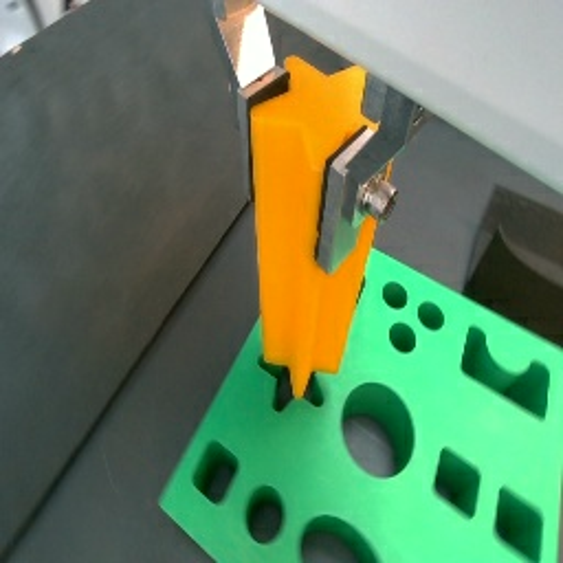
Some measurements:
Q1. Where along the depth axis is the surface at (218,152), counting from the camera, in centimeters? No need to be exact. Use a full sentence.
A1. The camera is separated from the surface at (218,152) by 40 centimeters.

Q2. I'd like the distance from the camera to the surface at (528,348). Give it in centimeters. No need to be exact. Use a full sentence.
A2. The surface at (528,348) sits 28 centimeters from the camera.

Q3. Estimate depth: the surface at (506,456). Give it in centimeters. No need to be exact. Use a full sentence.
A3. From the lens, the surface at (506,456) is about 24 centimeters away.

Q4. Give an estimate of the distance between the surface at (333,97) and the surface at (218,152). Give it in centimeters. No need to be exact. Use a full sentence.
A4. The surface at (218,152) lies at a distance from the surface at (333,97) of about 29 centimeters.

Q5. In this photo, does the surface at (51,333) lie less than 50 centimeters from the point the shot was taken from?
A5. Yes

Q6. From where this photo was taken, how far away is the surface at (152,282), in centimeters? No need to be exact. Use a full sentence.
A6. The z-distance from the camera to the surface at (152,282) is 34 centimeters.

